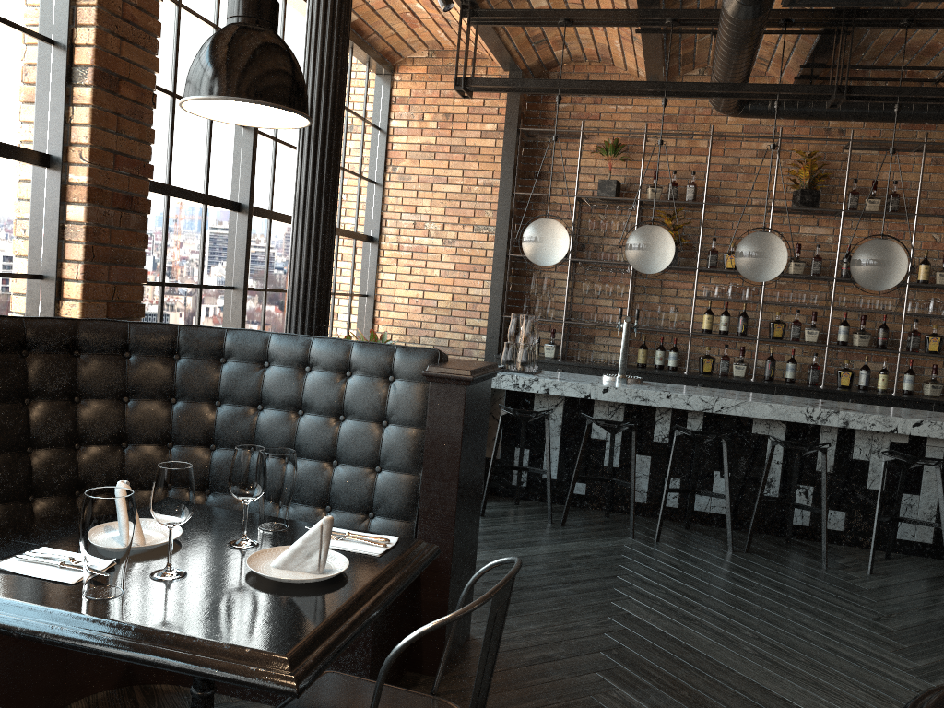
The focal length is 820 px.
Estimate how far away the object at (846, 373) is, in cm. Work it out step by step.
Edges: (846, 360), (846, 389)
Physical size ~ 25.5 cm
Apparent size = 389 - 360 = 29 px
Distance = focal length * physical size / apparent size = 820 * 25.5 / 29 = 721.0 cm
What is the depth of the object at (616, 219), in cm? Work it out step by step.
Edges: (618, 205), (612, 233)
Physical size ~ 25.5 cm
Apparent size = sqrt((618 - 612)**2 + (233 - 205)**2) = 29 px
Distance = focal length * physical size / apparent size = 820 * 25.5 / 29 = 721.0 cm
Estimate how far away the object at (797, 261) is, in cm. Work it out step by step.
Edges: (800, 243), (793, 274)
Physical size ~ 28.1 cm
Apparent size = sqrt((800 - 793)**2 + (274 - 243)**2) = 32 px
Distance = focal length * physical size / apparent size = 820 * 28.1 / 32 = 720.1 cm
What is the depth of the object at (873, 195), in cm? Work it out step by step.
Edges: (876, 178), (871, 212)
Physical size ~ 29.3 cm
Apparent size = sqrt((876 - 871)**2 + (212 - 178)**2) = 34 px
Distance = focal length * physical size / apparent size = 820 * 29.3 / 34 = 706.6 cm
